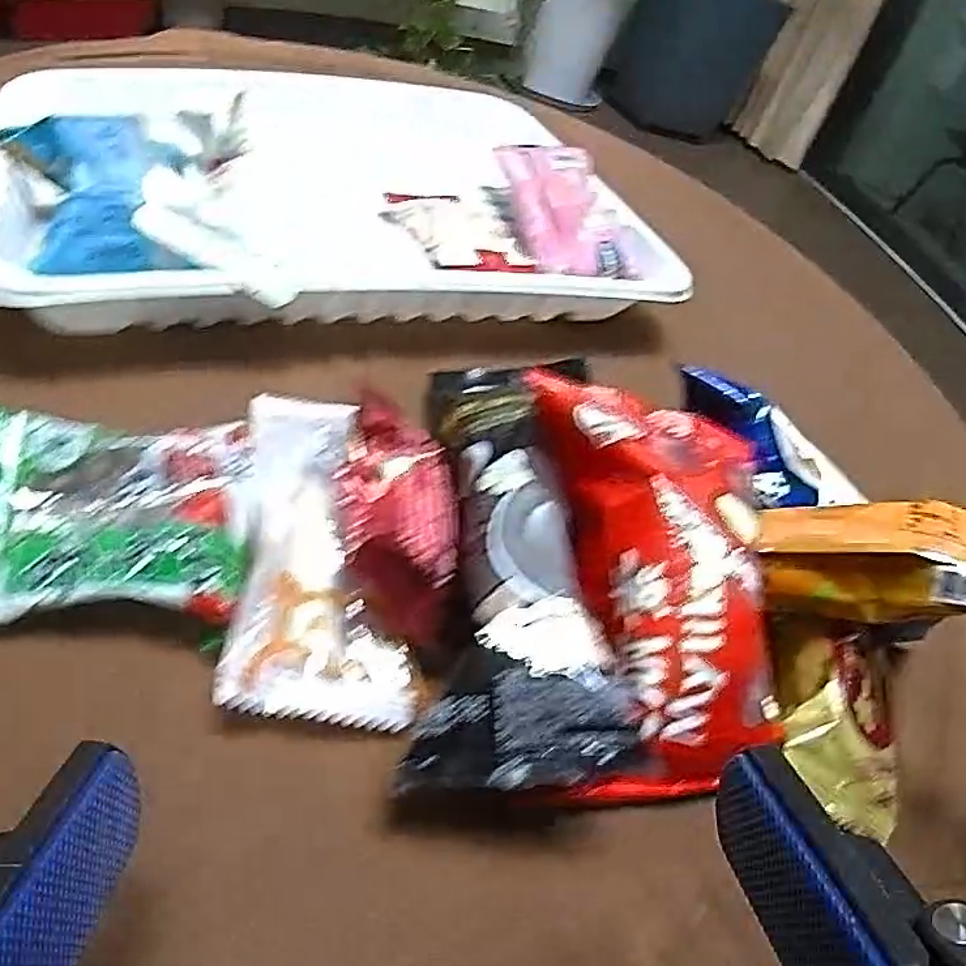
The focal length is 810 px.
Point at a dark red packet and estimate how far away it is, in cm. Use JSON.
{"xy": [406, 516], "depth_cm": 19.9}
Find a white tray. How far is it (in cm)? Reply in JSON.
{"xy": [321, 307], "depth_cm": 29.7}
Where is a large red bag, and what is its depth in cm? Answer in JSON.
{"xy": [667, 601], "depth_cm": 19.0}
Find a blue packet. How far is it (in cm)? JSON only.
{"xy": [93, 202], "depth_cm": 26.6}
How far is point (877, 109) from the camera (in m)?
2.523
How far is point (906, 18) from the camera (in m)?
2.279
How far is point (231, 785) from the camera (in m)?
0.187
